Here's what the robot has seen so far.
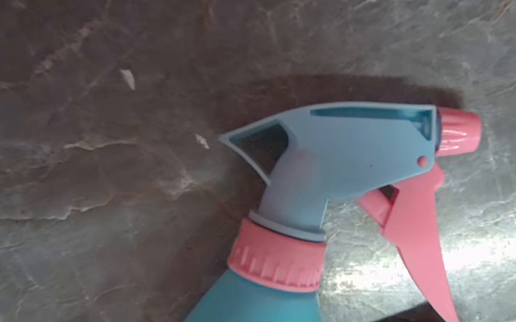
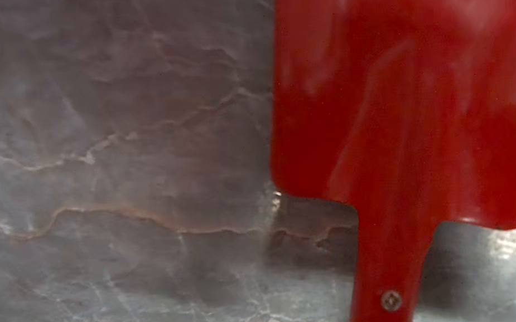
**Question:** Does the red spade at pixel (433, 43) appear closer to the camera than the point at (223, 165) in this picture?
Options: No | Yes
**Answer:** Yes

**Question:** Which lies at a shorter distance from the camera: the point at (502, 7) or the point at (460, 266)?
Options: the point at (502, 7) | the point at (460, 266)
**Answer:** the point at (502, 7)

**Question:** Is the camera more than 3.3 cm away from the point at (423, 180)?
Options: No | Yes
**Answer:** Yes

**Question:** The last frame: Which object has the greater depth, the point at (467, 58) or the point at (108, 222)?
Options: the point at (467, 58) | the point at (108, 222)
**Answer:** the point at (108, 222)

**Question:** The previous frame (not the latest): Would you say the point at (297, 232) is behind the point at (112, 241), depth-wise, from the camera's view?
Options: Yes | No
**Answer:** No

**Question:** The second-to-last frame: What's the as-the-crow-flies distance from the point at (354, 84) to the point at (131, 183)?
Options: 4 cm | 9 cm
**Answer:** 9 cm

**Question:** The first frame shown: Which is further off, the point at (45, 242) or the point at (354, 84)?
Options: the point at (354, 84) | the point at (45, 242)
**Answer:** the point at (45, 242)

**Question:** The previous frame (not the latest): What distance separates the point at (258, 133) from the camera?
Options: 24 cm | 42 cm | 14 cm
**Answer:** 14 cm

